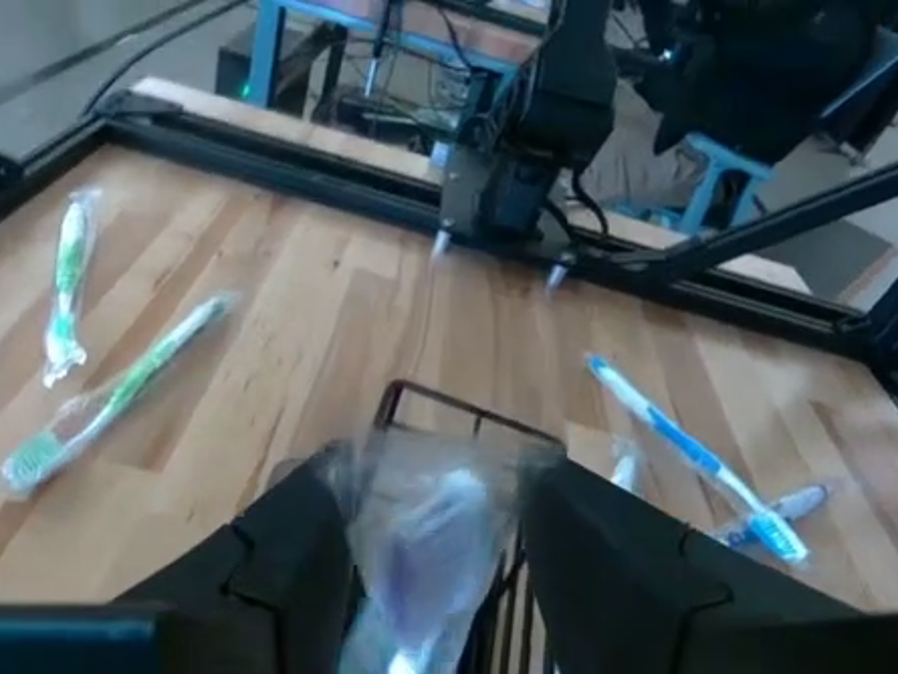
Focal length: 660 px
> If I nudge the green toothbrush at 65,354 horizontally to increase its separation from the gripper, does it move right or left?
left
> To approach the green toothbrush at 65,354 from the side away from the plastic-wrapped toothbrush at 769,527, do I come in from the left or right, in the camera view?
left
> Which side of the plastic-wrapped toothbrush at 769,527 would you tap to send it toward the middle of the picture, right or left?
right
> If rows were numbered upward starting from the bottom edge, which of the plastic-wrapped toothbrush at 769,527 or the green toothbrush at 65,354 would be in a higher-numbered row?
the green toothbrush
